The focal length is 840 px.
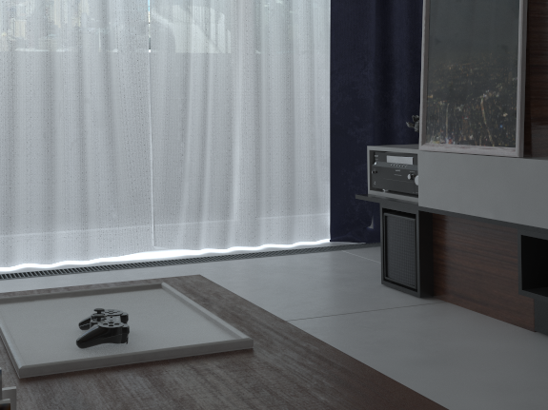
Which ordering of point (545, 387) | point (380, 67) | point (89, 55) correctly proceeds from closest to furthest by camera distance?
point (545, 387), point (89, 55), point (380, 67)

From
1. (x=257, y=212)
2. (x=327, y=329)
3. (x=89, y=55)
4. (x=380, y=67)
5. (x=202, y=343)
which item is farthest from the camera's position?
(x=380, y=67)

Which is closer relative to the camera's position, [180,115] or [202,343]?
[202,343]

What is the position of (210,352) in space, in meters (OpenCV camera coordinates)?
(-0.08, 0.19, 1.12)

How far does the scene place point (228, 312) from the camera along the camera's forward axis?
1.33m

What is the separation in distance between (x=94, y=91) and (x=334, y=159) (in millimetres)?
1208

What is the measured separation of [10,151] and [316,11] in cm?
159

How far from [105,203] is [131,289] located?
7.39ft

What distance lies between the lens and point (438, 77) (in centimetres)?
278

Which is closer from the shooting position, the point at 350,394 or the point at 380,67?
the point at 350,394

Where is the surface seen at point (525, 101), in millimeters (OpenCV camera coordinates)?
(729, -303, 2456)

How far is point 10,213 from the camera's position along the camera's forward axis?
3477 millimetres

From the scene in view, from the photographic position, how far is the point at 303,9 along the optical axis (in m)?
3.97

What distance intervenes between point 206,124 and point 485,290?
1591 millimetres

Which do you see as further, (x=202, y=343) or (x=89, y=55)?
(x=89, y=55)

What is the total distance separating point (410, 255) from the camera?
117 inches

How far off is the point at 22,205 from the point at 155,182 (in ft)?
1.92

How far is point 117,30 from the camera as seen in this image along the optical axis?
11.9 ft

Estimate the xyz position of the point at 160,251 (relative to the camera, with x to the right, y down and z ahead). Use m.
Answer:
(-0.53, 0.21, 3.93)

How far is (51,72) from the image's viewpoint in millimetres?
3469

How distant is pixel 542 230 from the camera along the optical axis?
236 cm

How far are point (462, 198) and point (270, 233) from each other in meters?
1.50

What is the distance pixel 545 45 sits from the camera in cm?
244
